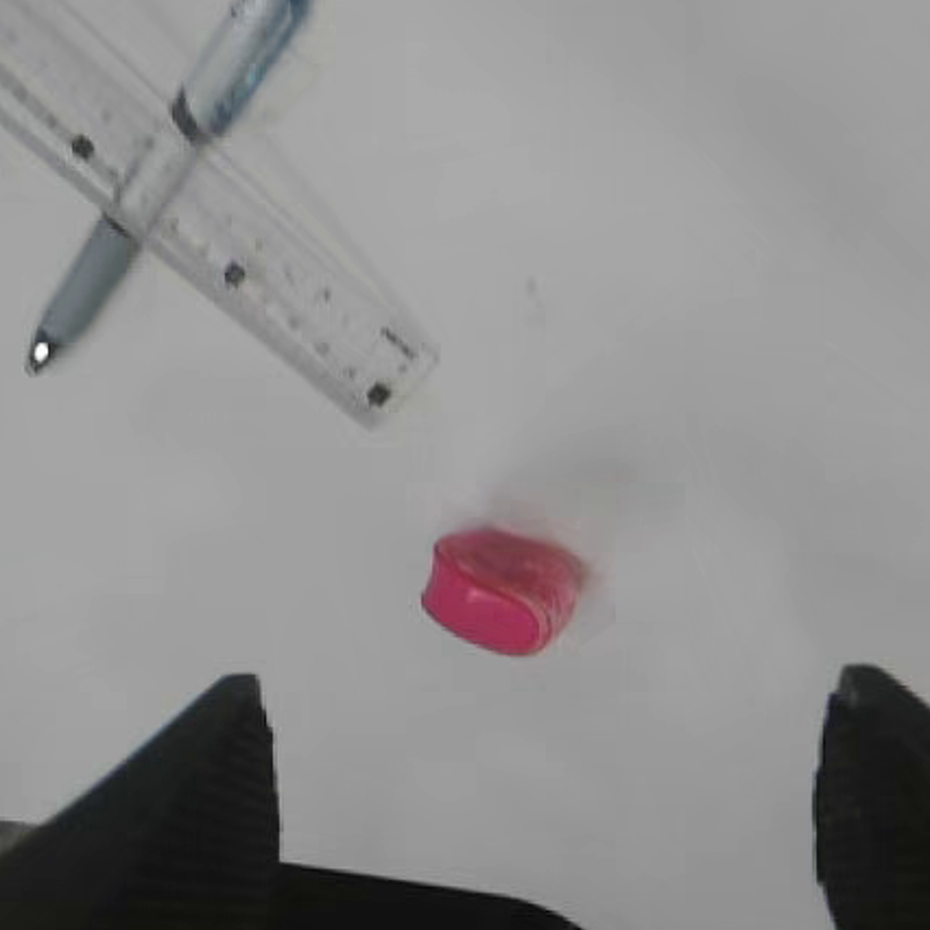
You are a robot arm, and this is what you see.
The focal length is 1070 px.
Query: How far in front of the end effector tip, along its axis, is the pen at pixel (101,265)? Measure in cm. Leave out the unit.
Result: 19.6
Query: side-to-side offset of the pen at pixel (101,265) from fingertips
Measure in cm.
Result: left 11.6
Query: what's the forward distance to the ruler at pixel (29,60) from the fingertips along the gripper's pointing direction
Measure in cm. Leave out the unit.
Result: 20.6
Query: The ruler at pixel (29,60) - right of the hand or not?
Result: No
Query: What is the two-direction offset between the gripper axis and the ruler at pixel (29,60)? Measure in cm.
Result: left 12.9, up 5.6
